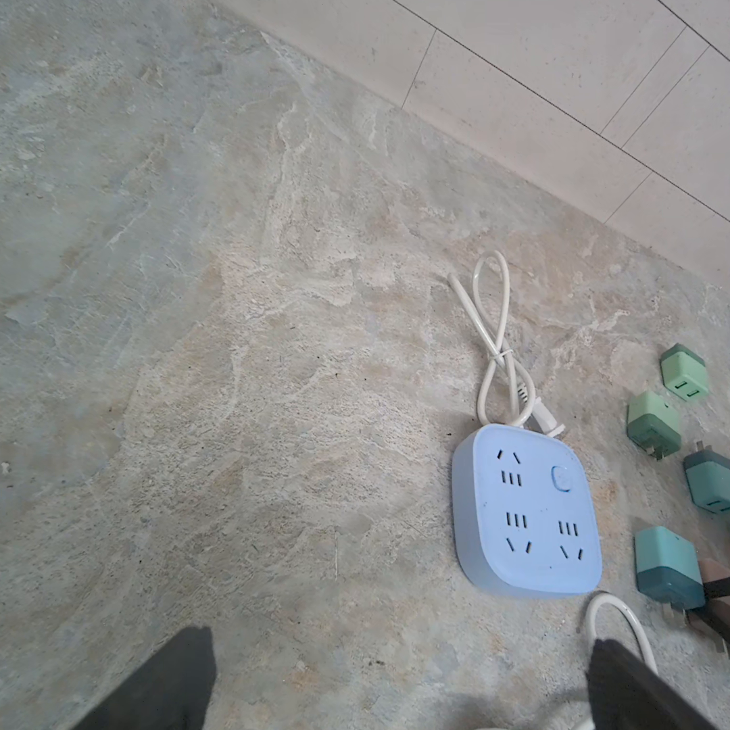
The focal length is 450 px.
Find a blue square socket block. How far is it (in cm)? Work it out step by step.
Position in the image: (668, 576)
Endpoints: (636, 574), (697, 563)
Size in pixels = sqrt((697 - 636)^2 + (574 - 563)^2) = 62 px
True size: about 4.9 cm
Depth = focal length * true size / size in pixels = 450 * 4.9 / 62 = 35.6 cm
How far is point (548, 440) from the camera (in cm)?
31.9
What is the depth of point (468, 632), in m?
0.262
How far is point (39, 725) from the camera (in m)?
0.169
